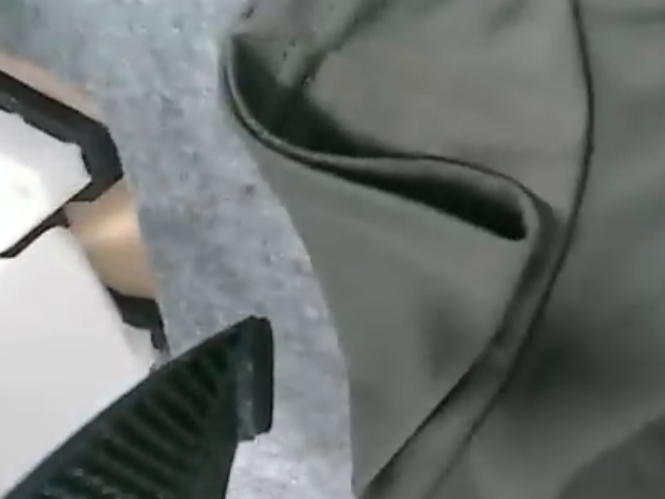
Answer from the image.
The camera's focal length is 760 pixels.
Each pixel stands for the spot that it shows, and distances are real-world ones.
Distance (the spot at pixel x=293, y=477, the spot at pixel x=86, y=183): 10.6 cm
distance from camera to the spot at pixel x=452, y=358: 17.5 cm
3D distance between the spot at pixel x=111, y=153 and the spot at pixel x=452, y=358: 9.5 cm
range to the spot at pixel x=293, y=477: 23.0 cm
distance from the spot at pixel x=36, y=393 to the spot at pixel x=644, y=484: 14.3 cm
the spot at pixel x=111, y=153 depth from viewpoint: 18.4 cm
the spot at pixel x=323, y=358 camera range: 19.6 cm
